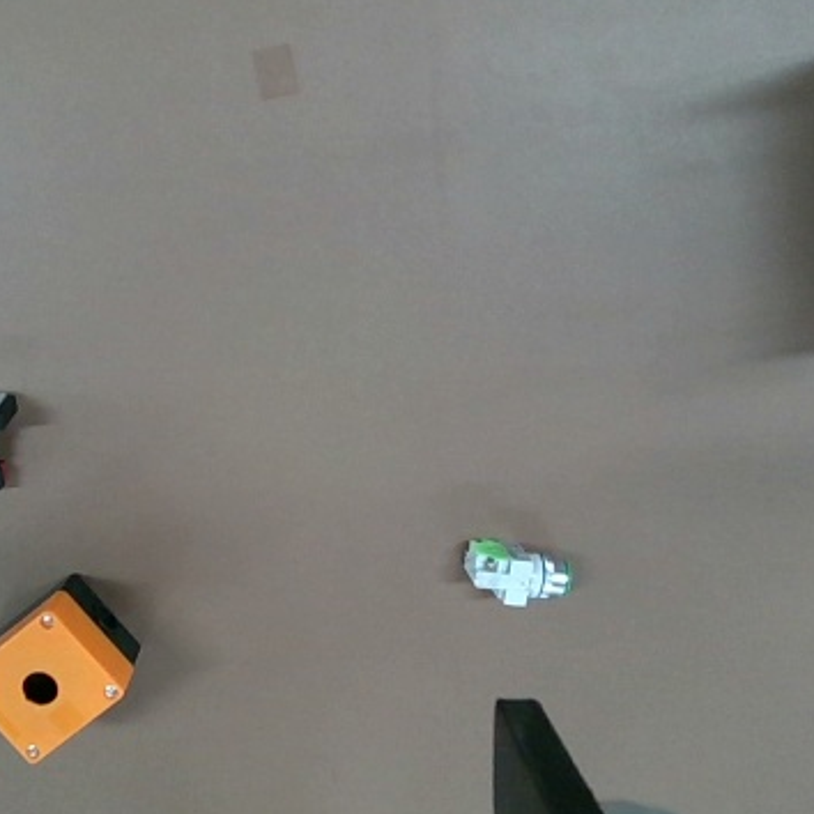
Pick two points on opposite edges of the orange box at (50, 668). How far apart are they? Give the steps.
True span ≈ 7.7 cm
Opposite edges: (11, 623), (94, 719)
Span in pixels = √((94 − 11)² + (719 − 623)²) = 127 px
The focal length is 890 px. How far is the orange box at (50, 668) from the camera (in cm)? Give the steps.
Depth = focal length × true span / span in pixels = 890 × 7.7 / 127 = 54.0 cm
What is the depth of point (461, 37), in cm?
53.5
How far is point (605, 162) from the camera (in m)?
0.55
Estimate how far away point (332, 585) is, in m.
0.59
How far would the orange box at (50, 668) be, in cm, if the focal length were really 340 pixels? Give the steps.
Depth = focal length × true span / span in pixels = 340 × 7.7 / 127 = 20.6 cm
